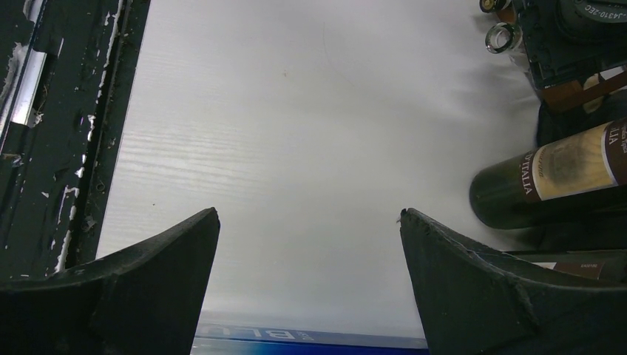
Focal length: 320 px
The axial distance from the jaws to the wine bottle at [560, 183] is 8 centimetres.
For the fingers to line up with the wine bottle at [560, 183], the hand should shift 21 centimetres to the right.
